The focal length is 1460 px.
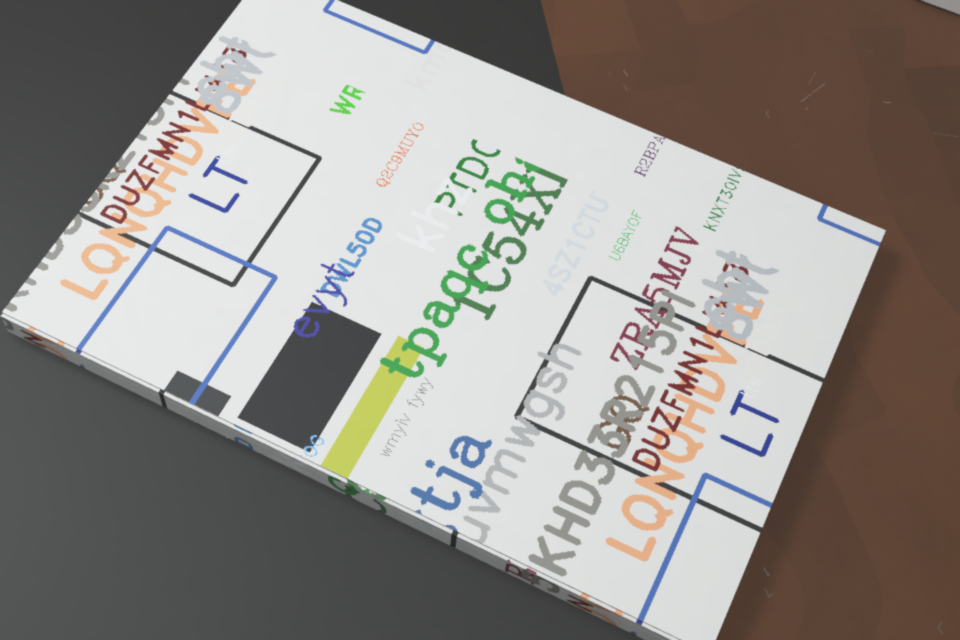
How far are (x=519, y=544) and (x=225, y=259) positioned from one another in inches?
5.24

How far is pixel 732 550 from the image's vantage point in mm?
431

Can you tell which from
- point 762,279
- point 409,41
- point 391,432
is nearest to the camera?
point 391,432

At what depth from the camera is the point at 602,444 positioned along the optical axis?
44.5 cm

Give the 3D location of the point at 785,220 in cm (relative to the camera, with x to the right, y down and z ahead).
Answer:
(10.2, -3.3, 49.0)

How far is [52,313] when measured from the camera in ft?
1.497

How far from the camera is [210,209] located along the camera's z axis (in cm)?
47.9

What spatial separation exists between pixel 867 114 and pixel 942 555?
168mm

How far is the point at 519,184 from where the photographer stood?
491 millimetres

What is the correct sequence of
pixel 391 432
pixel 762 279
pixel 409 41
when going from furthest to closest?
1. pixel 409 41
2. pixel 762 279
3. pixel 391 432

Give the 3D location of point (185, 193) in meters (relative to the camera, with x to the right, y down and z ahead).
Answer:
(-0.097, -0.042, 0.481)

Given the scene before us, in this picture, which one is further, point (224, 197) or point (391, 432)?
point (224, 197)

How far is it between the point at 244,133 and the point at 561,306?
0.124 metres

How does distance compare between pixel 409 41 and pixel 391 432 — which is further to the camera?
pixel 409 41

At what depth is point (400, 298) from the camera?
0.466m

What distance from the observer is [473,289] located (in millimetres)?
470

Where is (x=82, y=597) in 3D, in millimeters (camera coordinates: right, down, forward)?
(-115, 80, 423)

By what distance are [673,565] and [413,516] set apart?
0.078m

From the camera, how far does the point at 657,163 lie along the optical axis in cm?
49.9

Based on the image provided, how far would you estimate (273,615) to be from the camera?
16.69 inches

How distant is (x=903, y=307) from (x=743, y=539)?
0.359 ft

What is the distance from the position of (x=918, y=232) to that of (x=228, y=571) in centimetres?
25.9
